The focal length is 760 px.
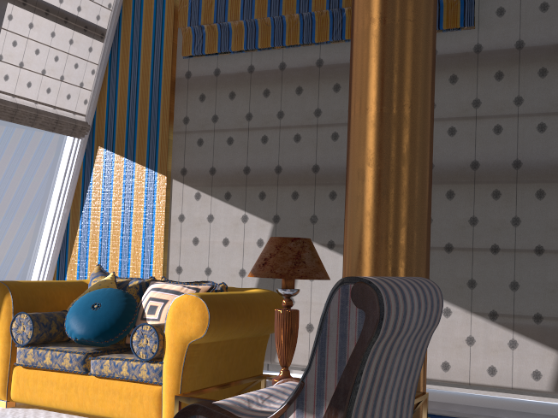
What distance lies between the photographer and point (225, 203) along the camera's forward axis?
6745 millimetres

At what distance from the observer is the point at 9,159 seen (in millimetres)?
30479

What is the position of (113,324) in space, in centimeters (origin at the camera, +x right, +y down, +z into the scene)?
(-102, 71, 467)

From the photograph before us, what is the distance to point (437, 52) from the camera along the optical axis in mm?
5996

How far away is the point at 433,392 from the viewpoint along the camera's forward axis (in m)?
5.71

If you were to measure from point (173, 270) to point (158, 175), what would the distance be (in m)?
0.89

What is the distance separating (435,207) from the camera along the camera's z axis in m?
5.90

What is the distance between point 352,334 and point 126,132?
5299 mm

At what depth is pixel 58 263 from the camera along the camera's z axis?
24.6 ft

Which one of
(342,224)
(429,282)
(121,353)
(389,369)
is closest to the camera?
(389,369)

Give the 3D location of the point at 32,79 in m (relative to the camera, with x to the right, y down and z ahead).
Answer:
(-2.17, -1.15, 6.69)

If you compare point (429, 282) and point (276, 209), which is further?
point (276, 209)

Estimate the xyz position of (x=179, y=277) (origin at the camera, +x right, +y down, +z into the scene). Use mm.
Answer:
(-908, 624, 6897)

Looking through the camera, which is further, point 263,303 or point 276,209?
point 276,209

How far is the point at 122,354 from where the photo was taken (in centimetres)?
467

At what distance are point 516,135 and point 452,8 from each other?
1118 millimetres

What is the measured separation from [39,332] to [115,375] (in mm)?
700

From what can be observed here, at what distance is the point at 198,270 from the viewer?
22.4 ft

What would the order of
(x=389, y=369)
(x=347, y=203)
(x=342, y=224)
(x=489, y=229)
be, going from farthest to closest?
(x=342, y=224), (x=489, y=229), (x=347, y=203), (x=389, y=369)

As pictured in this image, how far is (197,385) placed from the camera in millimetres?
4374

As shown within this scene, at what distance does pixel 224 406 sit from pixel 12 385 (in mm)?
2773

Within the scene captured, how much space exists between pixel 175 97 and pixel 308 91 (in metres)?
1.35

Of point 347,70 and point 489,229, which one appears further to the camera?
point 347,70
